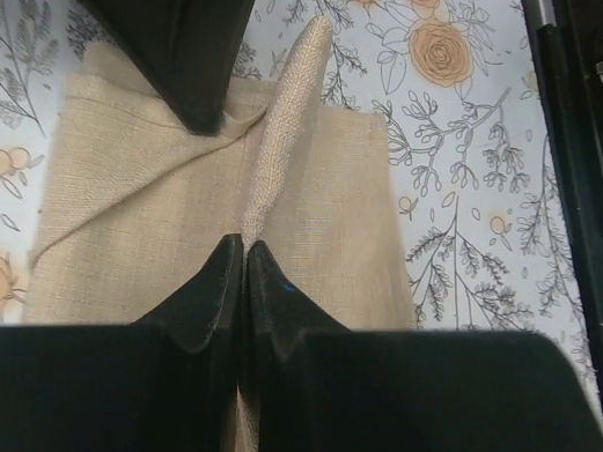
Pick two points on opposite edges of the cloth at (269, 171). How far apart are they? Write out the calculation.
Actual span ≈ 15.1 cm
Edges: (50, 168), (388, 174)
Apparent span = √((388 − 50)² + (174 − 168)²) = 338 px
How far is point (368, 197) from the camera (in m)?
0.214
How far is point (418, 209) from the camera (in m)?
0.222
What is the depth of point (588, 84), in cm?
26.1
